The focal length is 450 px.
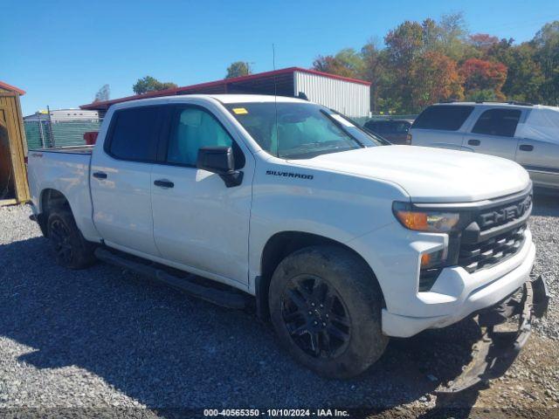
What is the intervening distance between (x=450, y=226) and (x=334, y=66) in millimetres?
50072

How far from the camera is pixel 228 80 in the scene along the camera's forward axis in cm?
2214

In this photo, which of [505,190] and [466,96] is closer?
[505,190]

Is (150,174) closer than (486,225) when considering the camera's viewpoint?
No

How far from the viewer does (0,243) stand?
6.98 m

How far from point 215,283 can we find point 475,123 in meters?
6.89

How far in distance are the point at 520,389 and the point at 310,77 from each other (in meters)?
20.3

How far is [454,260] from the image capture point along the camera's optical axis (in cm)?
263

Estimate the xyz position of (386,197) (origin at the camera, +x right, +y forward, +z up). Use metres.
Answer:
(0.62, 2.63, 0.07)

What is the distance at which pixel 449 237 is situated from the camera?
102 inches

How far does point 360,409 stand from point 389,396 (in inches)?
9.7

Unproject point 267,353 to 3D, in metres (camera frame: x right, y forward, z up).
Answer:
(-0.09, 3.51, -1.12)

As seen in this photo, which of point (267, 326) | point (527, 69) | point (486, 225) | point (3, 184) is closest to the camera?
point (486, 225)

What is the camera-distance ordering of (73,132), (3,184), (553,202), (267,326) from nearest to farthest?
1. (267,326)
2. (553,202)
3. (3,184)
4. (73,132)

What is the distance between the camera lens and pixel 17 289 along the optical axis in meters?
5.04

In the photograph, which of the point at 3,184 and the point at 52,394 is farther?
the point at 3,184

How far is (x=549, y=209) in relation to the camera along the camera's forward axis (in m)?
8.16

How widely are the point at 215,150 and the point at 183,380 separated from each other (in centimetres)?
164

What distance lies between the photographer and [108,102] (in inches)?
1191

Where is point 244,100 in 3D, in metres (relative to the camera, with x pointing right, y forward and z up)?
(-0.31, 4.01, 0.97)

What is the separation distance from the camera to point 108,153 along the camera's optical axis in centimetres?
464

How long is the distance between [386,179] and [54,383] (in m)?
2.70

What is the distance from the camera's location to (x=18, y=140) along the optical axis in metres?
10.2
